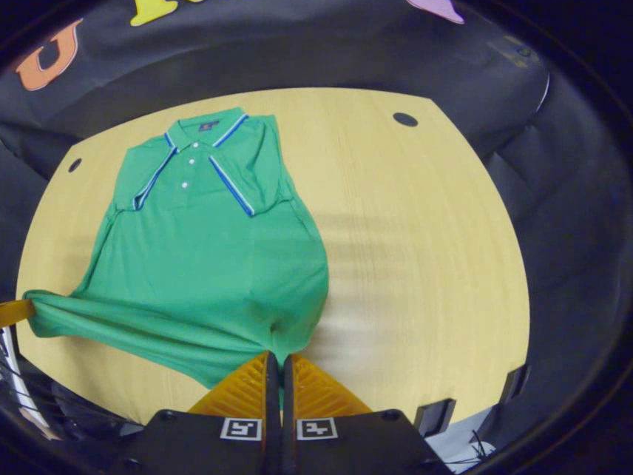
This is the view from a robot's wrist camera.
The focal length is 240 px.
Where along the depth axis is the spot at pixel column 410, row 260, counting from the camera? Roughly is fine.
roughly 291 millimetres

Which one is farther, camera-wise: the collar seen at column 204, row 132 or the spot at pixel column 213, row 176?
the collar seen at column 204, row 132

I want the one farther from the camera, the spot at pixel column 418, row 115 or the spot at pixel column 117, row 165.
the spot at pixel column 418, row 115

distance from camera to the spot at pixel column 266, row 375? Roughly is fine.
roughly 102 millimetres

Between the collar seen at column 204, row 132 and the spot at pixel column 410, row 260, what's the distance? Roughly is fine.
roughly 446 millimetres

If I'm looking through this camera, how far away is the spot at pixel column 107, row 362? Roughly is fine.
roughly 194 millimetres

